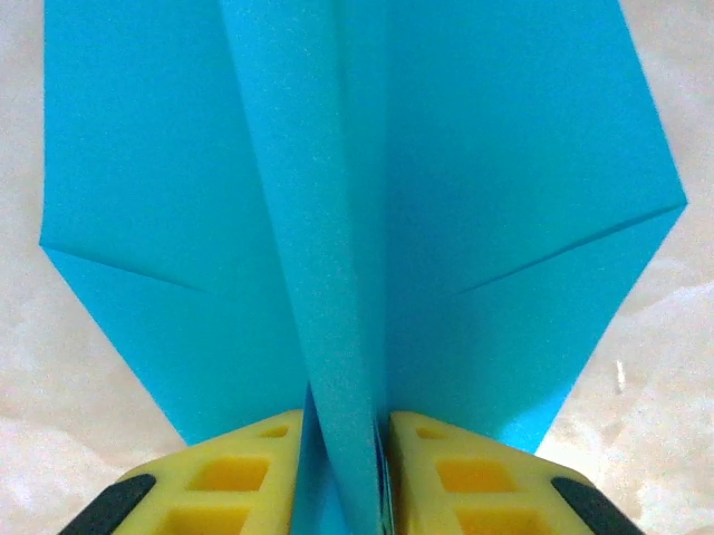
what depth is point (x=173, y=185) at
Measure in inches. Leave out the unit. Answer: 3.2
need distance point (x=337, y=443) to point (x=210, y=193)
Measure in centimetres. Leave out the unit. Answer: 5.1
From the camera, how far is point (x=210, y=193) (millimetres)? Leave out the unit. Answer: 83
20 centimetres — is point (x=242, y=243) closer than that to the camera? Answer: Yes
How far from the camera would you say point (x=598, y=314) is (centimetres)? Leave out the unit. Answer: 8.7
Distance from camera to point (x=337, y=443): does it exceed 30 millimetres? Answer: Yes
